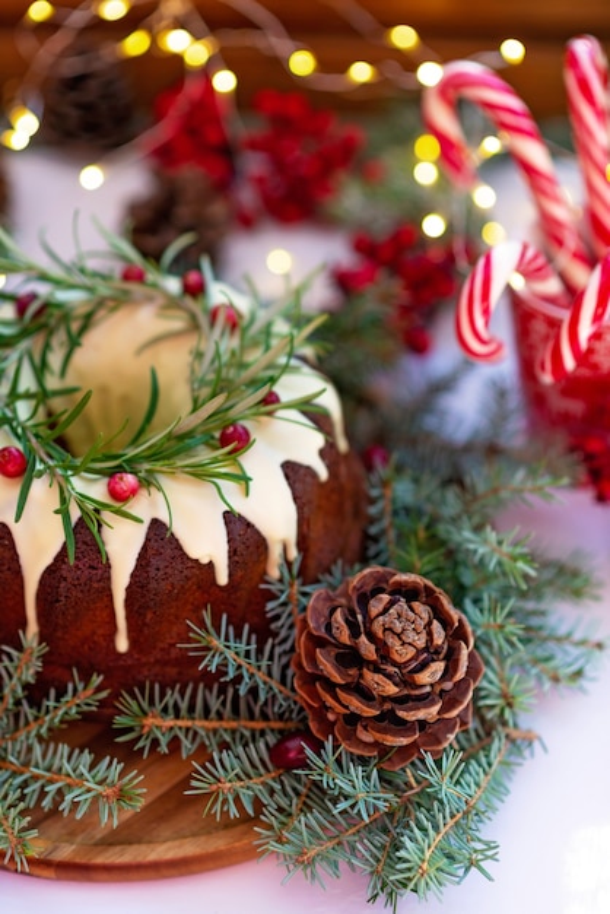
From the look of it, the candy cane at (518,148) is 0.749 metres from the camera.
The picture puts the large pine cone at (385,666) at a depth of 0.596 metres.
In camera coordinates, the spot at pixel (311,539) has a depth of 0.674 metres.
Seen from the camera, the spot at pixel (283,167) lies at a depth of 0.987 metres.
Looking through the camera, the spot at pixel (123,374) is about 0.717 metres away.
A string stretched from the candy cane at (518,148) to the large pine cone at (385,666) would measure 0.266 metres.
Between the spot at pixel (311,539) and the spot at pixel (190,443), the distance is 0.067 metres.
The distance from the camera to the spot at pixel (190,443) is 0.641 metres.
